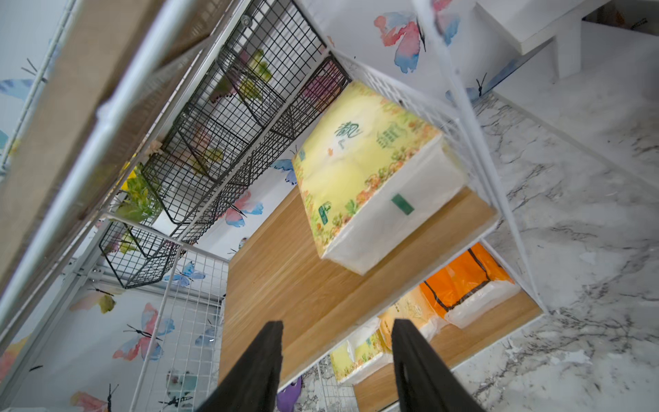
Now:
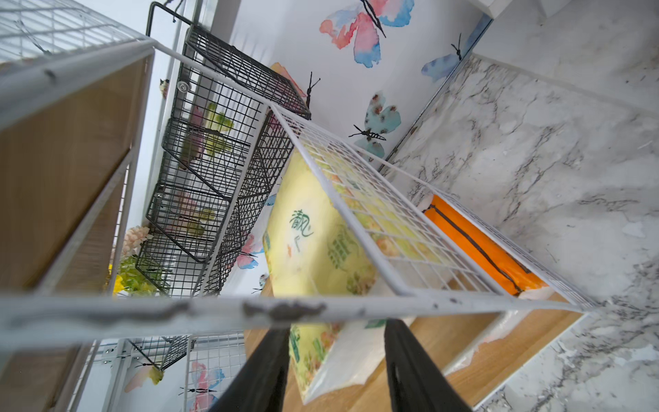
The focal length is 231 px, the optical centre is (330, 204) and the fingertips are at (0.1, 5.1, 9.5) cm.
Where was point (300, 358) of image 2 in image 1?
[329, 220]
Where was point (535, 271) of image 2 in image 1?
[506, 267]
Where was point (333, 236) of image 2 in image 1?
[383, 129]
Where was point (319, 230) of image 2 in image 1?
[369, 129]
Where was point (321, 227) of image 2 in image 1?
[372, 127]
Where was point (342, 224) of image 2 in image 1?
[394, 120]
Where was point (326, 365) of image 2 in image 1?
[355, 219]
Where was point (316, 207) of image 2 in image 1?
[368, 116]
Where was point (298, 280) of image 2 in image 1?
[339, 165]
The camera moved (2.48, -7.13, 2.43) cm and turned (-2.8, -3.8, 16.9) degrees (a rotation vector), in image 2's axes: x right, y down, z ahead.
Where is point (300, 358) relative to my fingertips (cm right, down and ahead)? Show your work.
Same point in image 1: (329, 220)
Lens distortion: small
Without the rotation = (329, 220) rotated by (2.8, 3.8, -16.9) degrees = (347, 206)
Parallax in y = 206 - 358 = -152 px
Pixels from centre = 206 - 204 = 2 px
Depth = (focal length × move down - pixels from centre × move ahead) / parallax = (231 × (-7.13) - 2 × 2.43) / (-152) = (-1647.03 - 4.86) / (-152) = -1651.89 / (-152) = 10.9 cm
Right of the camera ≈ -1.4 cm
Down from the camera ≈ 6.8 cm
From the fingertips = (right, down, depth) - fingertips = (-1.4, 6.8, 10.9) - (0.1, 5.1, 9.5) = (-1.5, 1.7, 1.4) cm
Between the fingers? no
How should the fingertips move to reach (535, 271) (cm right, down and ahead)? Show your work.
Same point in image 1: (506, 267)
Lens distortion: small
Without the rotation = (506, 267) rotated by (2.8, 3.8, -16.9) degrees = (540, 200)
Parallax in y = 200 - 271 = -71 px
Pixels from centre = 200 - 204 = -4 px
Depth = (focal length × move down - pixels from centre × move ahead) / parallax = (231 × (-7.13) - (-4) × 2.43) / (-71) = (-1647.03 - (-9.72)) / (-71) = -1637.31 / (-71) = 23.1 cm
Right of the camera ≈ 20.5 cm
Down from the camera ≈ 6.2 cm
From the fingertips = (right, down, depth) - fingertips = (20.5, 6.2, 23.1) - (0.1, 5.1, 9.5) = (20.4, 1.1, 13.6) cm
Between the fingers? no
